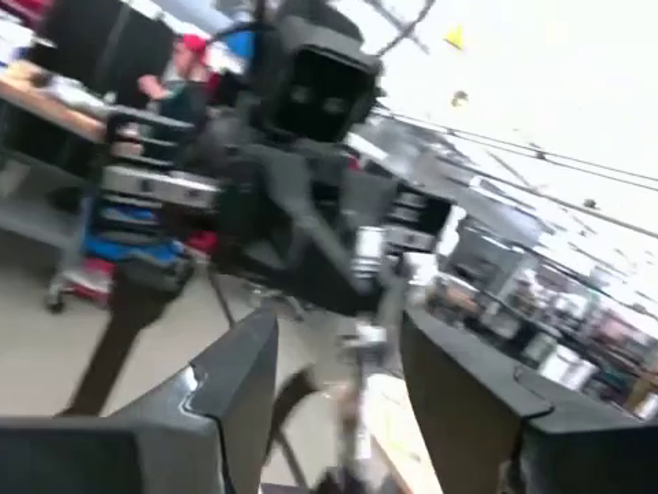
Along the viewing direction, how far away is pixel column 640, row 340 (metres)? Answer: It's about 5.000 metres away.
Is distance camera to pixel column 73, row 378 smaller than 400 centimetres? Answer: Yes
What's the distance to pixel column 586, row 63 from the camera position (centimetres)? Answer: Estimated at 365.2 centimetres.
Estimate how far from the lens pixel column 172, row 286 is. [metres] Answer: Its depth is about 0.523 metres.
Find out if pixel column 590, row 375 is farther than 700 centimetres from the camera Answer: No
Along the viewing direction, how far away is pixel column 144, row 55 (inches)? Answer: Depth: 122.1 inches.
